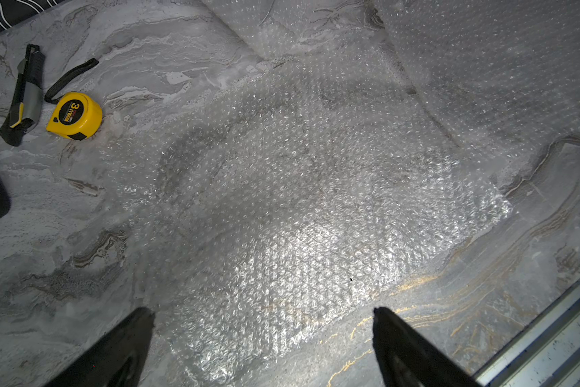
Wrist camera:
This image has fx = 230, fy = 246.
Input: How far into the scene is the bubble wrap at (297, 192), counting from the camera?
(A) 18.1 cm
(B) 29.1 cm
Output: B
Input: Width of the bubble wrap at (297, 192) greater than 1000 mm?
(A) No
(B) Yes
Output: A
